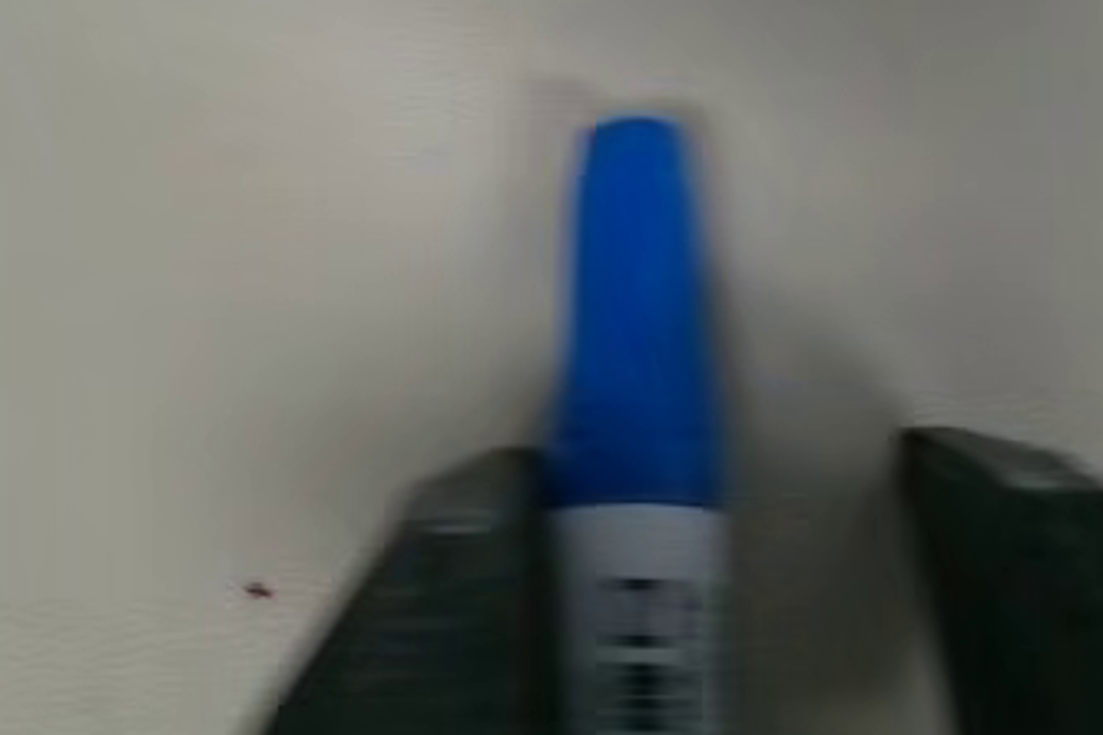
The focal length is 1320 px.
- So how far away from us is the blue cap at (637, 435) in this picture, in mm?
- Looks like 99 mm.
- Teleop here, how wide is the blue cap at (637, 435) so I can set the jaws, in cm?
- 1.0 cm or so.
